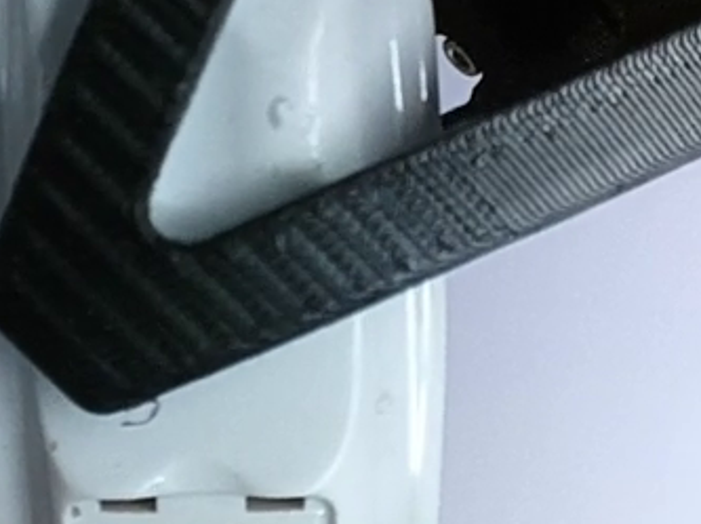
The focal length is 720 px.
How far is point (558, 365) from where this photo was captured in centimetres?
64.6

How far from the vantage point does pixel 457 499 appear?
2.002 ft

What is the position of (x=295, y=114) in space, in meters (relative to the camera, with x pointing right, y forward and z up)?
(-0.004, 0.056, 0.012)

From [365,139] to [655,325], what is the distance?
2.166ft

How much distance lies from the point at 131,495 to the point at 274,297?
0.91 inches

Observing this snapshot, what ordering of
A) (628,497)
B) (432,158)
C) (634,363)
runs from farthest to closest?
(634,363)
(628,497)
(432,158)

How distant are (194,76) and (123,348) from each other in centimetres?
2.1

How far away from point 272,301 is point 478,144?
0.061 ft

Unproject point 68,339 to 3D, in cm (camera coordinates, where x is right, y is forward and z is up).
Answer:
(-2.1, 5.1, -0.6)

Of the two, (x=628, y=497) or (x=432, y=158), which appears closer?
(x=432, y=158)

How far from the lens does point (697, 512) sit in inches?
22.72

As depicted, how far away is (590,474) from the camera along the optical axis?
1.981ft

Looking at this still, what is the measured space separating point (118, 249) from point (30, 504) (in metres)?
0.029

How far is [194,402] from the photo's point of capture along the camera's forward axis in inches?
2.31

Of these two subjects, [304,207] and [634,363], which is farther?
[634,363]

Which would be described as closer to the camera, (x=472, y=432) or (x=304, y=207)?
(x=304, y=207)

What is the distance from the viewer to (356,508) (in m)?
0.064

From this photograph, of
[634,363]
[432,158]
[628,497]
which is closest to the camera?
[432,158]

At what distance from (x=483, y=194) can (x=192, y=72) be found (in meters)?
0.022

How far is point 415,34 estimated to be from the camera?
0.061 metres

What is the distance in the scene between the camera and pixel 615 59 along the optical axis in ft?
0.163

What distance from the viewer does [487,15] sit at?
0.086m

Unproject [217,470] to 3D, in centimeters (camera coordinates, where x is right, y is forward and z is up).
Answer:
(-1.1, 6.0, -1.8)
